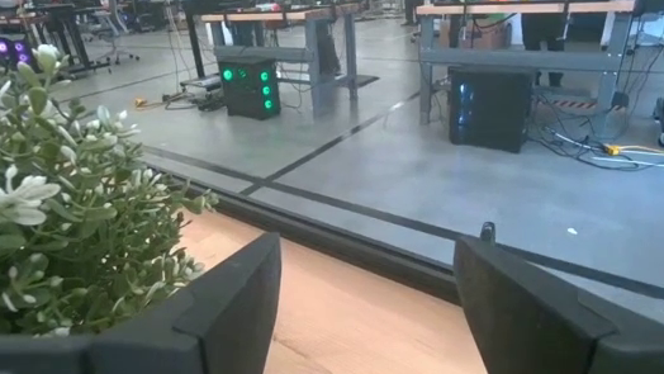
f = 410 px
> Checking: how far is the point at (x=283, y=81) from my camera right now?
360.5 cm.
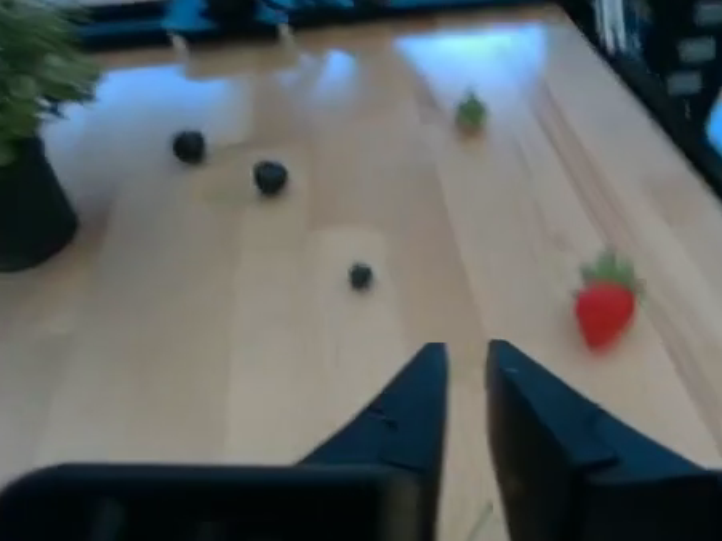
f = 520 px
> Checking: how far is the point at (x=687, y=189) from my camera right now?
34.2 cm.
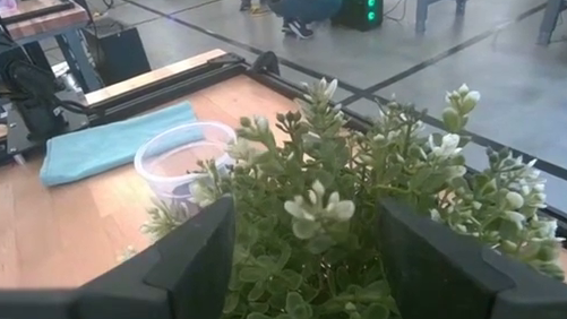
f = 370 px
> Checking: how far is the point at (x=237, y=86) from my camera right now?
68.4 cm.
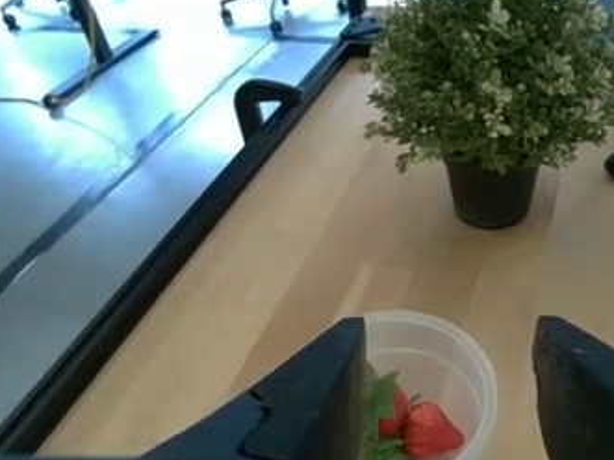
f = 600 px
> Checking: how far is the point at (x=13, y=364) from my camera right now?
164.9 cm.
